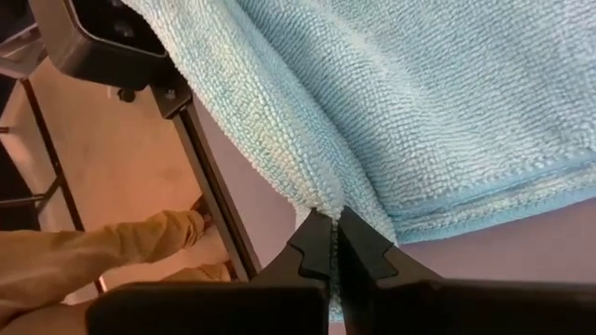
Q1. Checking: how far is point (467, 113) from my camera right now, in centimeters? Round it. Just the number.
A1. 11

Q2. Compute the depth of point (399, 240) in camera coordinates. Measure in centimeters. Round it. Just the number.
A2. 12

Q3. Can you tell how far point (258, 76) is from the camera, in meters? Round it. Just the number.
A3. 0.10

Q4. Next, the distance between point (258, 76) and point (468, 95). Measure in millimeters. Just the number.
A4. 80

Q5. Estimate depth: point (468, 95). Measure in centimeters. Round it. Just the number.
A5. 11

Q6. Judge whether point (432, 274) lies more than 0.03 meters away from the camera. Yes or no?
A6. yes

